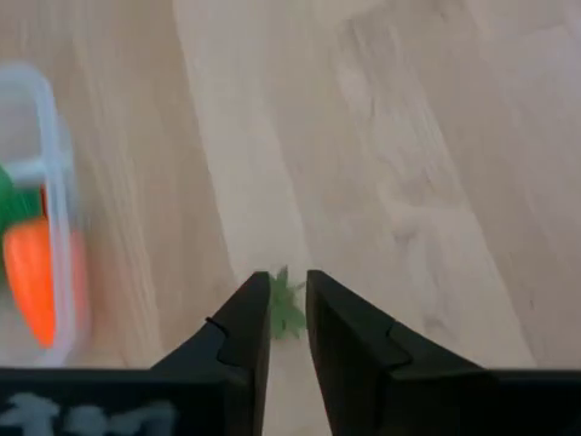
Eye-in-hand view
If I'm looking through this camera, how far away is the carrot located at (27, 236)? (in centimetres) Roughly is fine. 21
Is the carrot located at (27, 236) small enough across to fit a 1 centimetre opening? nope
